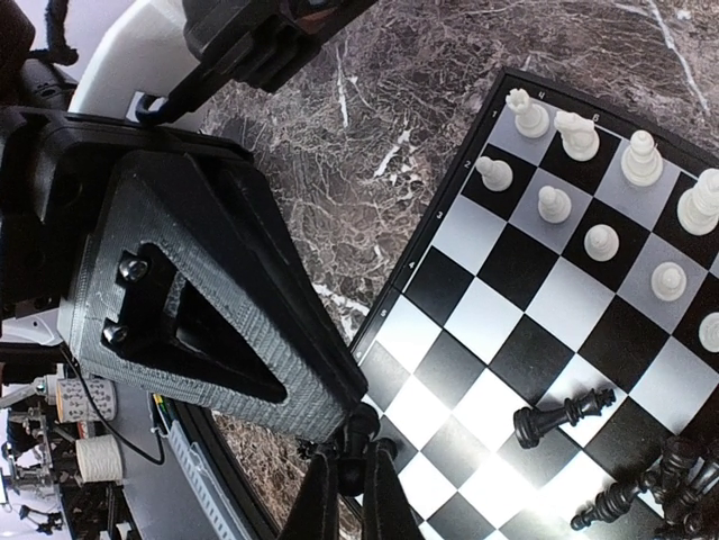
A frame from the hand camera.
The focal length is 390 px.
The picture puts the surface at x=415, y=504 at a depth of 194 mm.
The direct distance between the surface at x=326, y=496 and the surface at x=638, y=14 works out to 261 mm.
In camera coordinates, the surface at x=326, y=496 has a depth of 71 mm.
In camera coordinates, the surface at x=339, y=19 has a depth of 93 mm.
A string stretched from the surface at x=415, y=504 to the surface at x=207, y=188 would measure 201 mm.
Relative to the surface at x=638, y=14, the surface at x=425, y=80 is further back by 96 mm.
